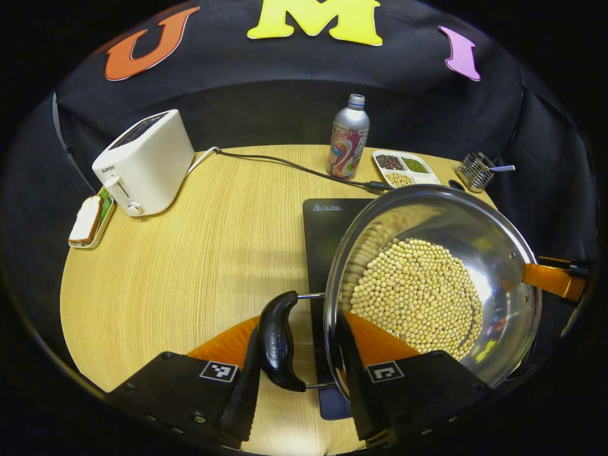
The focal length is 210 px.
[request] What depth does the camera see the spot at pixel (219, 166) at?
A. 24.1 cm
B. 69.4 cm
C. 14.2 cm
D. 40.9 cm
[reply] D
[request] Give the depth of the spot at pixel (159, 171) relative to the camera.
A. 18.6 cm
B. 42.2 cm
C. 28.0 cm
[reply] C
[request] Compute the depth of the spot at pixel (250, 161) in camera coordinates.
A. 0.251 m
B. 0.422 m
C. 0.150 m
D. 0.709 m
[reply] B
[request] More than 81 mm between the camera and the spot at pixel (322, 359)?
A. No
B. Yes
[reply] B
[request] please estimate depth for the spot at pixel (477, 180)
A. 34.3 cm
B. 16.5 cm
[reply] A
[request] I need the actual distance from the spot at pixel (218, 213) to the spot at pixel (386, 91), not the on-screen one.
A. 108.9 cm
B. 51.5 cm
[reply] B
